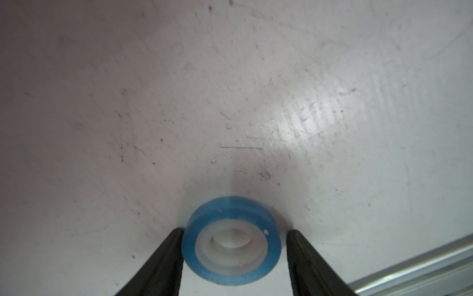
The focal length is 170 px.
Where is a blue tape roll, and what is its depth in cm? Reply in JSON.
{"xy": [235, 208], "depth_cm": 8.3}
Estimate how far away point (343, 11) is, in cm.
6.1
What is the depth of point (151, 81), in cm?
6.8
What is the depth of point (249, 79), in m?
0.07
